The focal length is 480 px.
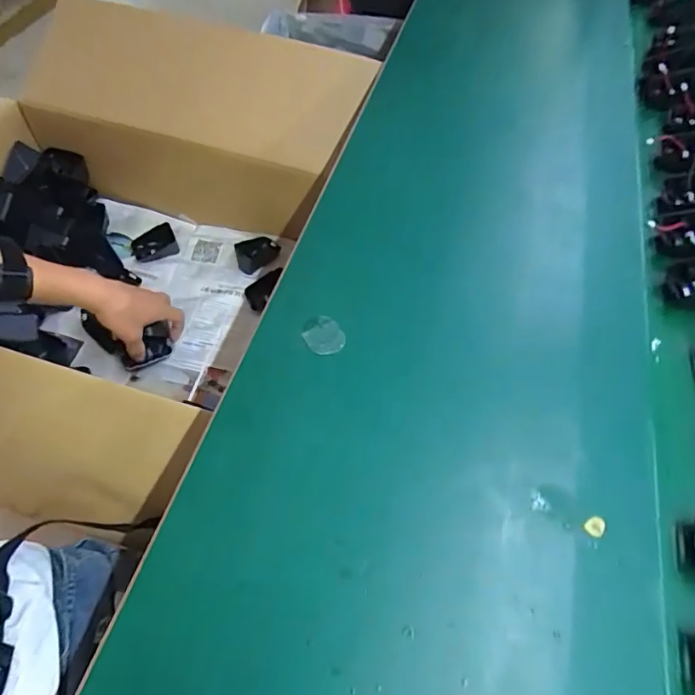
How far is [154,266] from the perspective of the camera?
0.739 meters

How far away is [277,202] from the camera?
26.85 inches

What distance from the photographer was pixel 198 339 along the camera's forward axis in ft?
2.214

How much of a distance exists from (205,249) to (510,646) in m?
0.661

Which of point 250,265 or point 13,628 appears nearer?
point 13,628

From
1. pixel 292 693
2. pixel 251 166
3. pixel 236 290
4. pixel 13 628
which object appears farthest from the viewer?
pixel 236 290

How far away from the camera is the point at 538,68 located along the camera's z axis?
0.688m

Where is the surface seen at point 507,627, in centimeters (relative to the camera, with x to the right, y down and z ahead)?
(8.8, 15.6, 27.7)

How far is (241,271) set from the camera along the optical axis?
0.733 meters

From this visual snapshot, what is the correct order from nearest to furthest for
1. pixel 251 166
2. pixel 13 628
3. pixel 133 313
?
1. pixel 13 628
2. pixel 133 313
3. pixel 251 166

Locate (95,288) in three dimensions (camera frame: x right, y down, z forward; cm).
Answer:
(-28.8, -6.8, 53.2)

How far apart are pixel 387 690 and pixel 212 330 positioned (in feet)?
1.682

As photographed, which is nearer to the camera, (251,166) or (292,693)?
(292,693)

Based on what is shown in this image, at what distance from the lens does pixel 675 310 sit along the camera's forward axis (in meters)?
0.417

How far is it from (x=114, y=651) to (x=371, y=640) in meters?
0.153

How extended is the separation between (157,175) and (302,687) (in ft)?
2.231

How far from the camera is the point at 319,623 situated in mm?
277

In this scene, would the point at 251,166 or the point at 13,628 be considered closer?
the point at 13,628

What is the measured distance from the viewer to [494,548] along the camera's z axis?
0.302 metres

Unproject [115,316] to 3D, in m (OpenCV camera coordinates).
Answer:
(-0.275, -0.037, 0.553)

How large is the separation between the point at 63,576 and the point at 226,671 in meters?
0.215

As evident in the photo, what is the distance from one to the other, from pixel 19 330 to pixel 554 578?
520mm

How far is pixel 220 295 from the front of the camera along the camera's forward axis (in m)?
0.716
